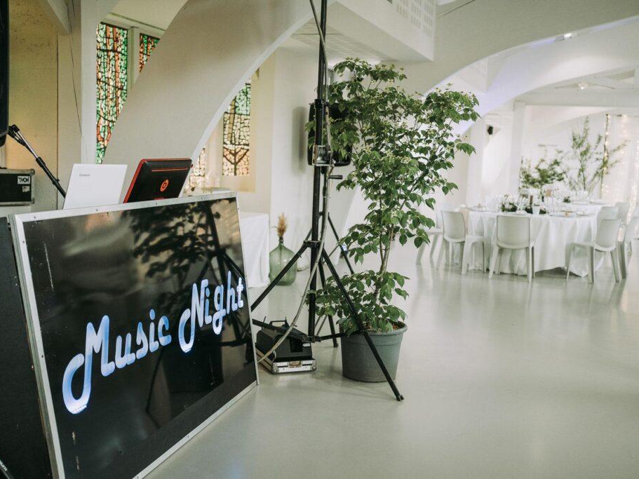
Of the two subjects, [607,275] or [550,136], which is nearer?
[607,275]

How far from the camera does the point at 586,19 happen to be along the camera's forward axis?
6.67 metres

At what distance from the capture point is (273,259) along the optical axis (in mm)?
7321

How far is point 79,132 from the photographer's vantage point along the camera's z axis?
5482mm

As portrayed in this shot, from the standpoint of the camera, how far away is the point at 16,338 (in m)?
2.17

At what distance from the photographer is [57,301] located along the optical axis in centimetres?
226

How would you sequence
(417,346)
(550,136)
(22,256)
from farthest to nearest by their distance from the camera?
1. (550,136)
2. (417,346)
3. (22,256)

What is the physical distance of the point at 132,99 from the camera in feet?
17.7

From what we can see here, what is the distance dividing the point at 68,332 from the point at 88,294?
17 centimetres

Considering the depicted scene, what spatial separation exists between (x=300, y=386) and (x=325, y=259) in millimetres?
781

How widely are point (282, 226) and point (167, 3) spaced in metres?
2.60

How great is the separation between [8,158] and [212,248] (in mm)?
3666

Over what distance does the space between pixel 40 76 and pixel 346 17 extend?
2.71 meters

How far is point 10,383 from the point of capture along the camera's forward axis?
2.19 metres

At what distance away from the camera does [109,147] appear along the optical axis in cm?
548

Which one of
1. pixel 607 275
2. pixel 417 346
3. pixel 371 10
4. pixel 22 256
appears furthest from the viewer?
pixel 607 275

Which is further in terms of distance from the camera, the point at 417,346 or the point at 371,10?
the point at 371,10

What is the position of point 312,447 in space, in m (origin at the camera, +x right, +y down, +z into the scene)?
(-0.03, 0.99, 3.05)

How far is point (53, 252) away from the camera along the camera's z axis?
89.1 inches

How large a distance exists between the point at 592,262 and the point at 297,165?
387cm

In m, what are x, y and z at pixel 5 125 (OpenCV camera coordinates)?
(-1.21, -0.44, 2.49)

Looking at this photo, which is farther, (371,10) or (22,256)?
(371,10)

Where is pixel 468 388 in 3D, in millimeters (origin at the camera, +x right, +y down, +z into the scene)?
(909, 914, 3933)
